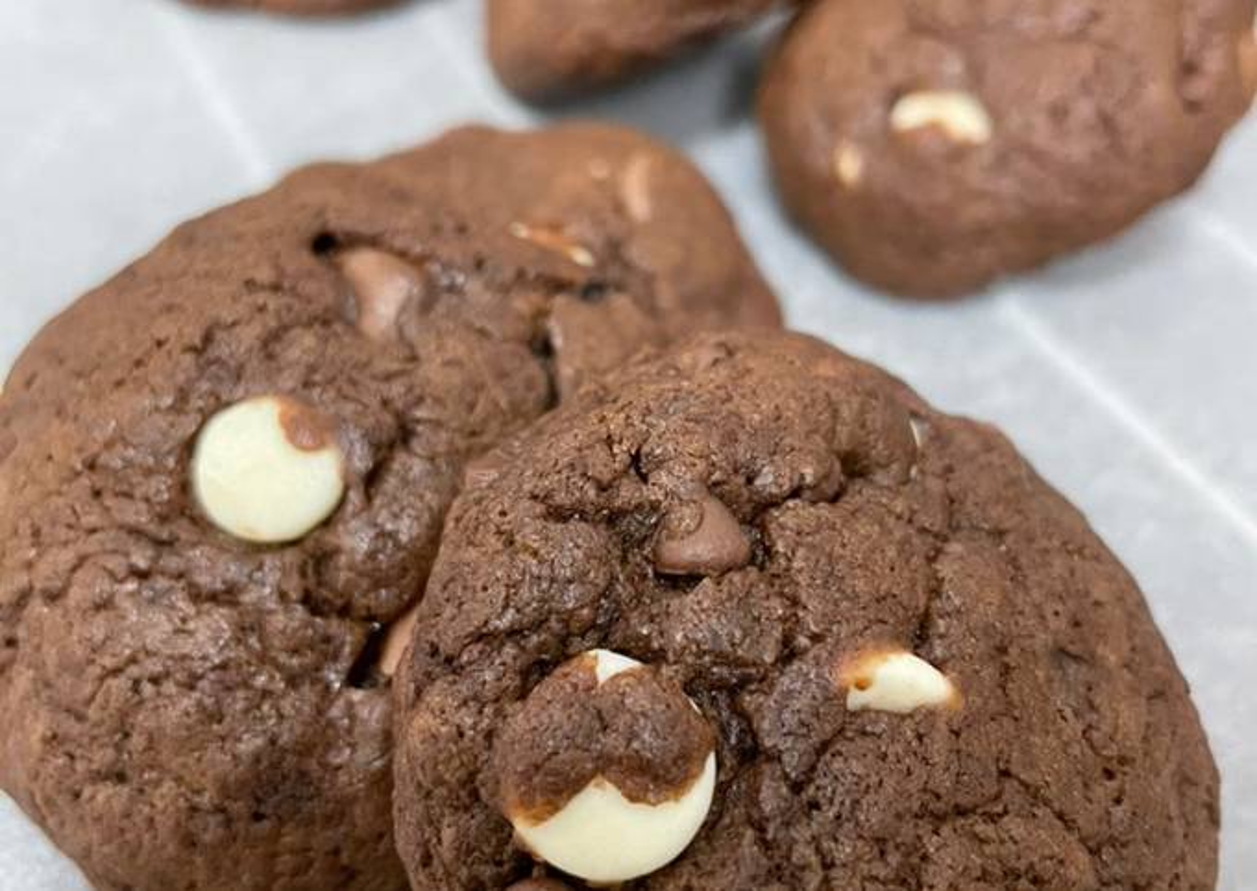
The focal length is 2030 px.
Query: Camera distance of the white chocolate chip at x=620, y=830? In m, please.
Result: 0.111 metres or so.
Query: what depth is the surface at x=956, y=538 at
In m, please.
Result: The camera is 0.125 metres from the surface at x=956, y=538.
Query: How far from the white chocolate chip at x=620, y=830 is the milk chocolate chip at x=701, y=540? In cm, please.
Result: About 1.7 centimetres apart.
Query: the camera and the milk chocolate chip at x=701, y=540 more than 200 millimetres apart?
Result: No.
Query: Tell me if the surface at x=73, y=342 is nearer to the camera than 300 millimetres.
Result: Yes.
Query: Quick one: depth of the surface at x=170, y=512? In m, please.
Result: It's roughly 0.129 metres from the lens.
